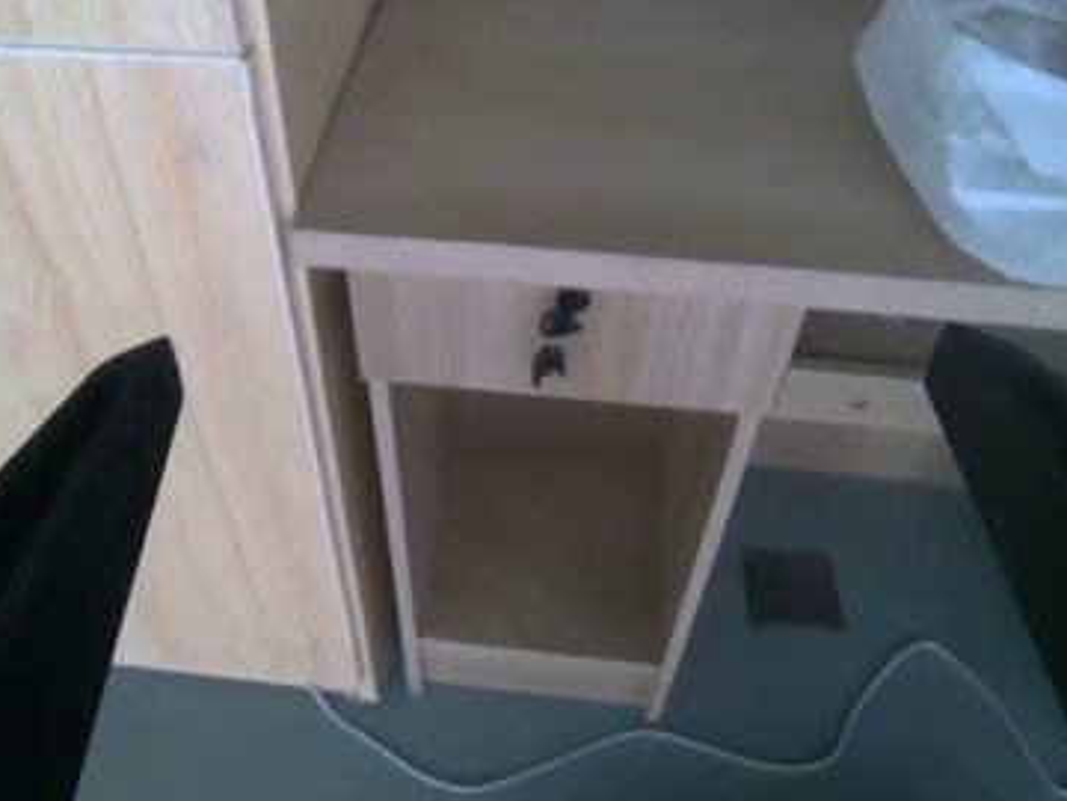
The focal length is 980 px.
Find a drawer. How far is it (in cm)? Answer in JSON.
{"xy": [668, 348], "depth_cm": 63.9}
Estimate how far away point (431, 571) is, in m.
1.070
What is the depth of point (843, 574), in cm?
119.6
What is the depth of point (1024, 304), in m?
0.556
